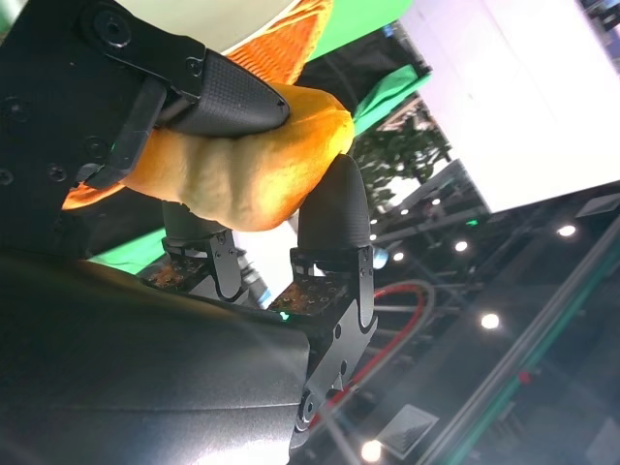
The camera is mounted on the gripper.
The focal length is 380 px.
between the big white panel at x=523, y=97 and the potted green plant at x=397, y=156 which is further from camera The potted green plant is the more distant one.
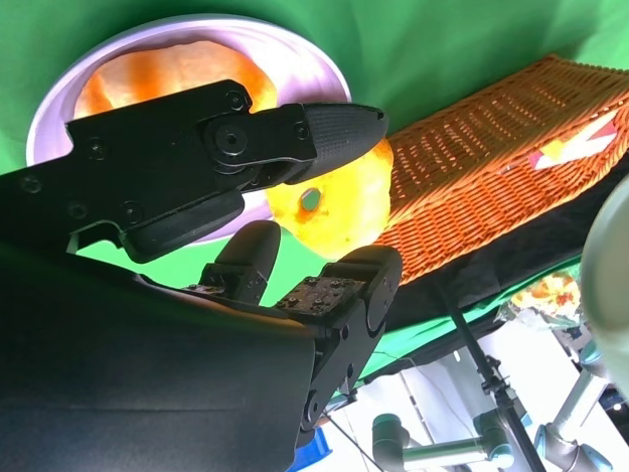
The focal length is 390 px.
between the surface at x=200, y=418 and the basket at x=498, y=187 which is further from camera The basket at x=498, y=187 is the more distant one.
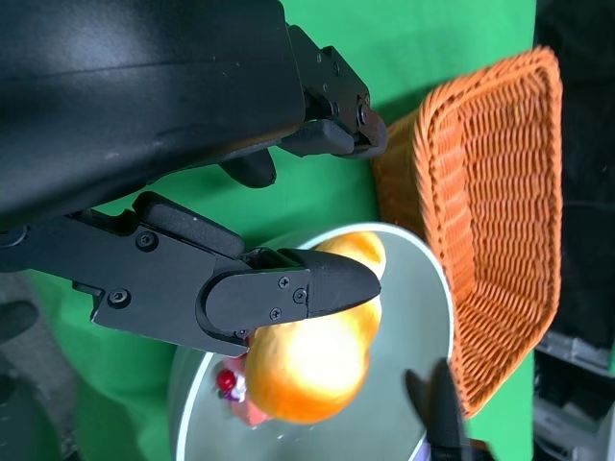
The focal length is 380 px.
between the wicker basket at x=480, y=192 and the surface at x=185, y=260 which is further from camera The wicker basket at x=480, y=192 is the more distant one.
